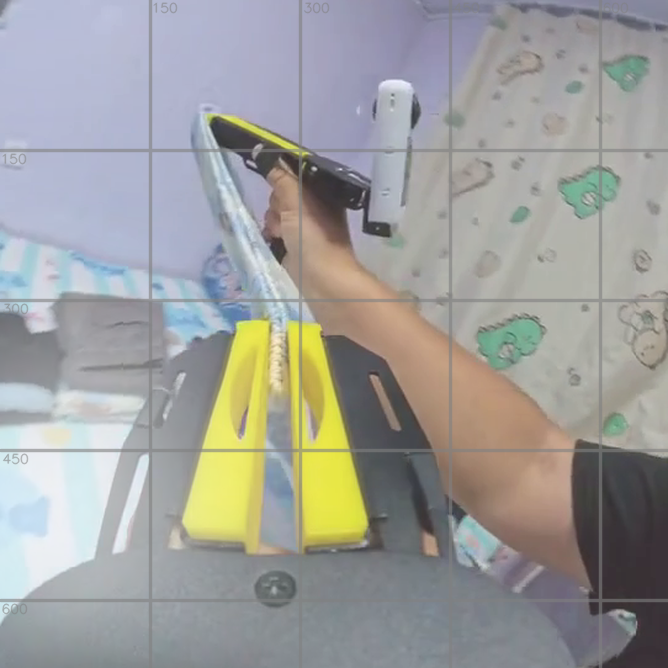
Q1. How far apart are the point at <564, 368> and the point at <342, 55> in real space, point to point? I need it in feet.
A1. 7.7 ft

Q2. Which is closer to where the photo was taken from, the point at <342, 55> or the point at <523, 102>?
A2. the point at <523, 102>

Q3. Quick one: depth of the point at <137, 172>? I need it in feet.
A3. 5.2 ft

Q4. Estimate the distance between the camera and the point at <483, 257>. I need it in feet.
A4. 5.7 ft

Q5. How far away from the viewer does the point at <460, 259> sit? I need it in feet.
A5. 6.0 ft

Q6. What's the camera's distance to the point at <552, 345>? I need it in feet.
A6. 4.9 ft

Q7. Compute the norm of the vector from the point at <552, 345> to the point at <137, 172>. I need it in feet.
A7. 7.7 ft

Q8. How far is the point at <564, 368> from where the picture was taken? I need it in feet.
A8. 4.8 ft

